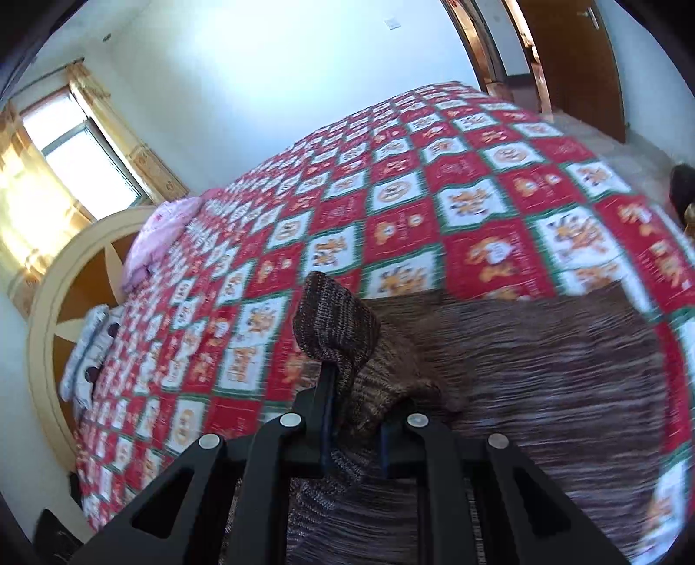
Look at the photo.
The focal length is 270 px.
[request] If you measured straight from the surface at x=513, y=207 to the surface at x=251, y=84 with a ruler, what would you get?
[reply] 218.5 centimetres
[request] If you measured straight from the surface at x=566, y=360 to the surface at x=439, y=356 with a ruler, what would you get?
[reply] 9.1 centimetres
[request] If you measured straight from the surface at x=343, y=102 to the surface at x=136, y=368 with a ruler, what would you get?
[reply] 204.9 centimetres
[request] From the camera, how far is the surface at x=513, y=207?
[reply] 23.6 centimetres
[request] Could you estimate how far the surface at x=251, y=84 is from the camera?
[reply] 145.3 centimetres
